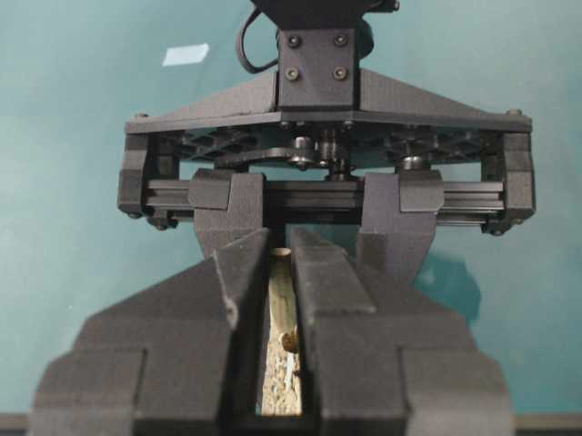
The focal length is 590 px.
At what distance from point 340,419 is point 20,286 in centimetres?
24.3

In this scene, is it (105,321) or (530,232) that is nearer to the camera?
(105,321)

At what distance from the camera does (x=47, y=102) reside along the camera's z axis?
0.364 meters

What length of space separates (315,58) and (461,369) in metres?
0.148

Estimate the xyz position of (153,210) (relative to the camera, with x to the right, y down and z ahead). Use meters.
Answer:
(-0.053, -0.006, 0.235)

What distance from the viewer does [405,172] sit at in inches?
8.36

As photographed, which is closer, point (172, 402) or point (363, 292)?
point (172, 402)

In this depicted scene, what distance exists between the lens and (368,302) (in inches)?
3.81

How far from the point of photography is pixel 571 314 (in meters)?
0.244

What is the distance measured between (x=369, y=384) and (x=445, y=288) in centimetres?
18.9

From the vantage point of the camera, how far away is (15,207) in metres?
0.311

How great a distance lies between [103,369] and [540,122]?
296 millimetres

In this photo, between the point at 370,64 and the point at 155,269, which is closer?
the point at 155,269

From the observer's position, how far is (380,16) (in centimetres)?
38.8

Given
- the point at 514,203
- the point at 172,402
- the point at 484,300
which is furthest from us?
the point at 484,300

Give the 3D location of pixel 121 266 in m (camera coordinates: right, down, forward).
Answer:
(-0.079, 0.019, 0.281)

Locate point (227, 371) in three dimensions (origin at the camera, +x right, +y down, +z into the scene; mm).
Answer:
(-9, 21, 86)

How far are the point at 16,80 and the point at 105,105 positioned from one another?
0.072 m

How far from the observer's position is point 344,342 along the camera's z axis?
0.273ft

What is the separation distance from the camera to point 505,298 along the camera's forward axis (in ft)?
0.827

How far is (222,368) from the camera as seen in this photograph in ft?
0.270

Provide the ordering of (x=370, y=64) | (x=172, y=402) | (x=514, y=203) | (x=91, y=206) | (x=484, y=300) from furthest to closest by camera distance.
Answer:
(x=370, y=64), (x=91, y=206), (x=484, y=300), (x=514, y=203), (x=172, y=402)

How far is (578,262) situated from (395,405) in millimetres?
215
